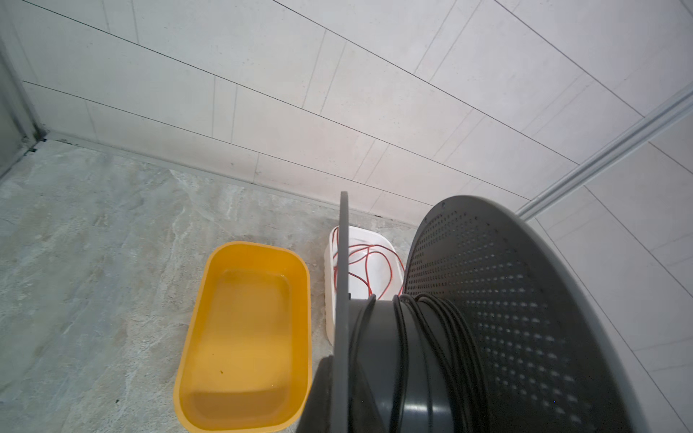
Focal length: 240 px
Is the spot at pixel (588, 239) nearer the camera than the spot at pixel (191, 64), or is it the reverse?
the spot at pixel (191, 64)
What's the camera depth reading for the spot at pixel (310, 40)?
40.1 cm
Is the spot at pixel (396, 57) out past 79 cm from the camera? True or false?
false
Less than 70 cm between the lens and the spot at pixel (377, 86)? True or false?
true
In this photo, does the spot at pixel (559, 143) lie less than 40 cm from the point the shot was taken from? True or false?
false
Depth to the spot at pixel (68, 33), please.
36.7 cm
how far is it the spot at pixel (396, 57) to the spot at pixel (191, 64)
35.4 cm
